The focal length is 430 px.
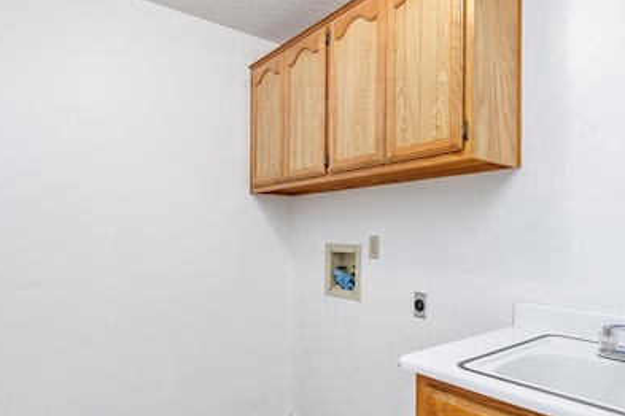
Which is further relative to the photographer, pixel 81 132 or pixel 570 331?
pixel 81 132

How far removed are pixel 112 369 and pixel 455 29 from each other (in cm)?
215

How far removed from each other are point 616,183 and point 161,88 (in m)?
2.12

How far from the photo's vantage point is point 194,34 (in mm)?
2482

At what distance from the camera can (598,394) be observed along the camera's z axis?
1.13 m

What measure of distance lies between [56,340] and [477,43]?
2157 mm

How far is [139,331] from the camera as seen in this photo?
2.23m

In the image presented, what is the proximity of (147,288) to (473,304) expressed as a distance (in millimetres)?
1619

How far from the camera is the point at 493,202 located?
5.33 ft

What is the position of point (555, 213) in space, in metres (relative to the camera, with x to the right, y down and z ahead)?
(0.86, 0.02, 1.43)

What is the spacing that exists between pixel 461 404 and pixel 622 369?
0.49m

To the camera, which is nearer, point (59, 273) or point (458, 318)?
point (458, 318)

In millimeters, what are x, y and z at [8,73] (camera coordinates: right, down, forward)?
(-1294, -568, 1995)

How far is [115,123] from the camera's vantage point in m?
2.23

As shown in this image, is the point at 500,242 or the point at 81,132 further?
the point at 81,132

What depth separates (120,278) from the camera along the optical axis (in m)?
2.20

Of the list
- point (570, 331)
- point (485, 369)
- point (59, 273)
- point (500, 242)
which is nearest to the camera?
point (485, 369)

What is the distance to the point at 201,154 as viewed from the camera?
2.47 m

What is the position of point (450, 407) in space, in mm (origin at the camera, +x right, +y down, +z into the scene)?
(369, 531, 1069)

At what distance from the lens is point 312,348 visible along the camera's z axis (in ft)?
8.38

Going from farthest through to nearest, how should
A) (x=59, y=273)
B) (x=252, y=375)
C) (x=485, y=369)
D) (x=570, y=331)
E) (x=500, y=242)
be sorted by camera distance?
(x=252, y=375) → (x=59, y=273) → (x=500, y=242) → (x=570, y=331) → (x=485, y=369)

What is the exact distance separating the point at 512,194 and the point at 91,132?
1927 mm

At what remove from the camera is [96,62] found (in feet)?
7.20
